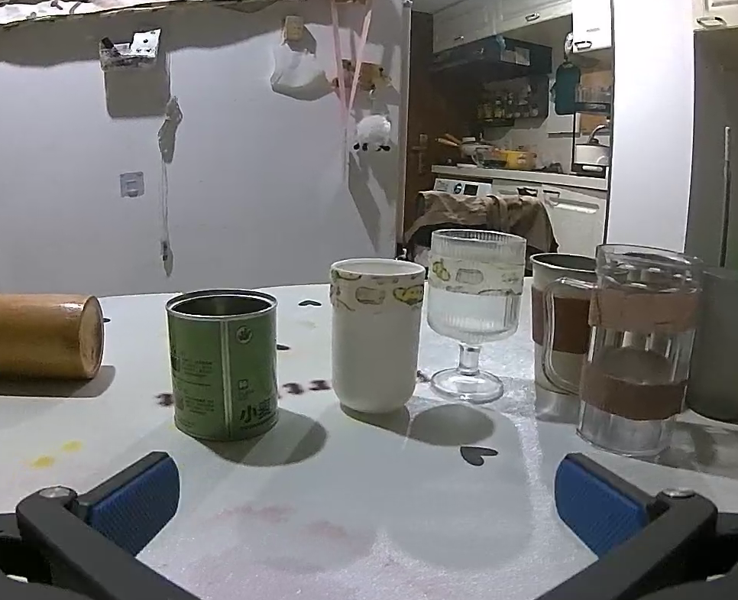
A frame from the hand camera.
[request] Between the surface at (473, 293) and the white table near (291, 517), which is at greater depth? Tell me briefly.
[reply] The more distant is the surface at (473, 293).
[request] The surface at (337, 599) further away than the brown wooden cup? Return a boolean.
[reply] False
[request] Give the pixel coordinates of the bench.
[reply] I'd need a view that shows the bench, and this one doesn't.
